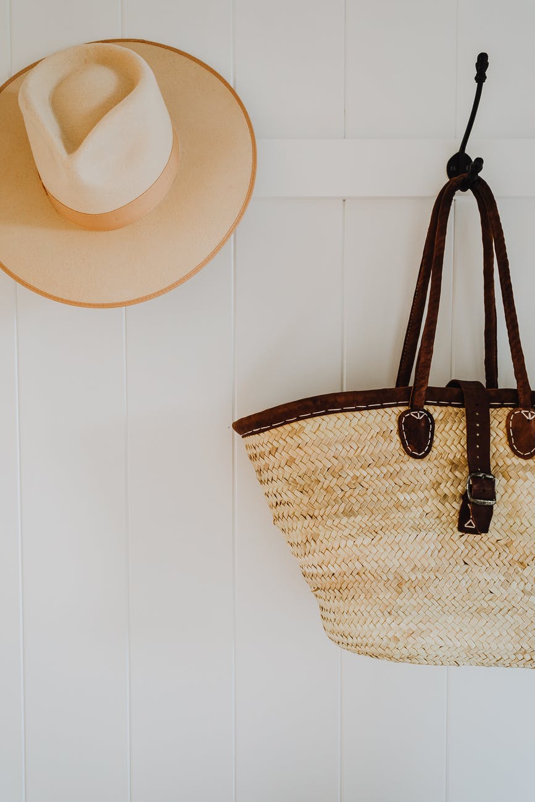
How long would a straight line from the leather handle loop at 434,298 to the leather cord loop at 423,297 be? Use inches. 1.6 inches.
Is the camera closer to point 298,685 than to the creased hat crown at 95,126? (Y/N) N.
In this picture, how far from the camera is the leather tab at 476,461? Use inches. 32.0 inches.
Give me the depth of the leather handle loop at 434,298. Use inches. 34.1 inches.
